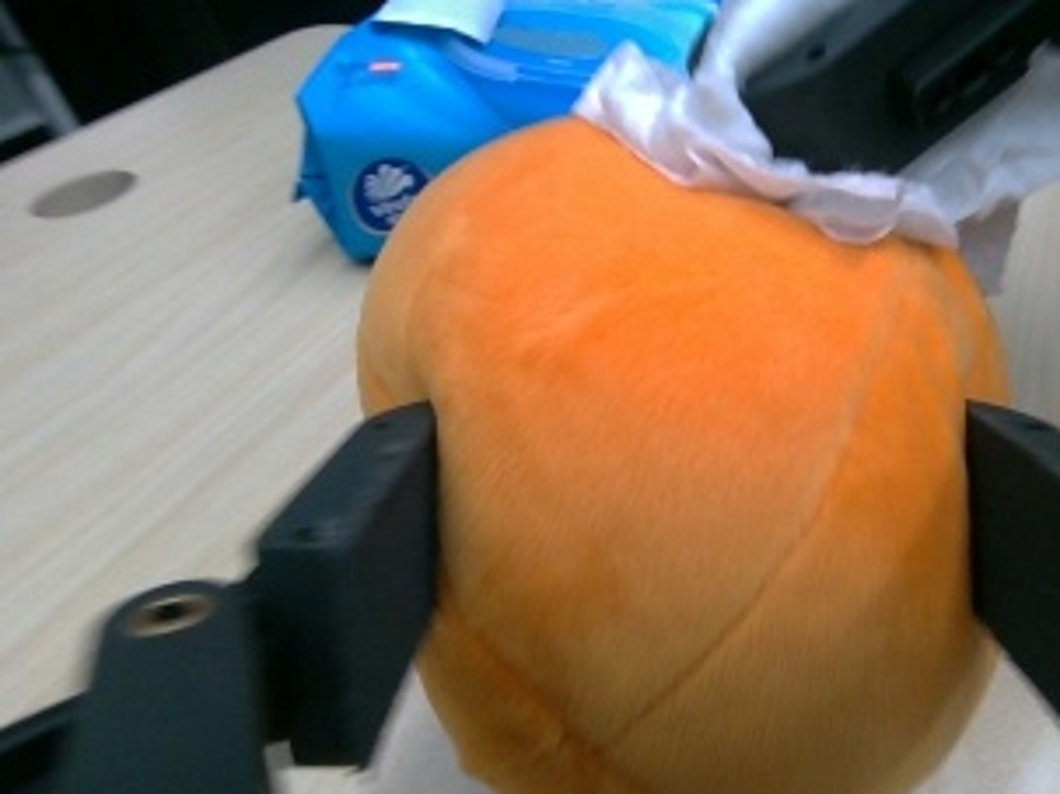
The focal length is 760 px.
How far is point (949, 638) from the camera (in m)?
0.081
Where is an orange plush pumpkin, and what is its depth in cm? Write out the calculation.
Position in the image: (697, 372)
Endpoints: (442, 468), (963, 468)
Span in the image = 963 - 442 = 521 px
True span ≈ 5.8 cm
Distance from the camera = focal length * true span / span in the image = 760 * 5.8 / 521 = 8.5 cm
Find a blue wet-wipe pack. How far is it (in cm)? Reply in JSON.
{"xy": [425, 82], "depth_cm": 26.8}
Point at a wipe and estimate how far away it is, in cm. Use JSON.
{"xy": [1044, 138], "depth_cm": 11.5}
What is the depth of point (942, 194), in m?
0.115
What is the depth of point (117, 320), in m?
0.296
